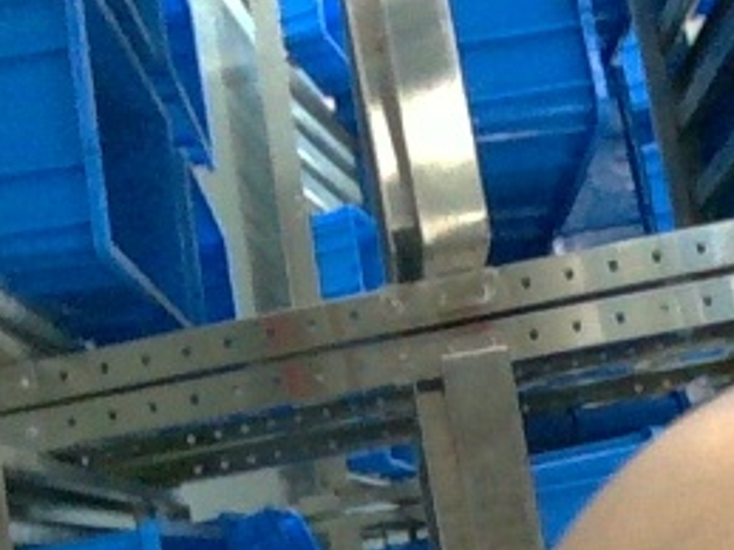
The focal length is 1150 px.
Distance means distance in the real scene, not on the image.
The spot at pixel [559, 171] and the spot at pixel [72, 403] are 2 ft apart.
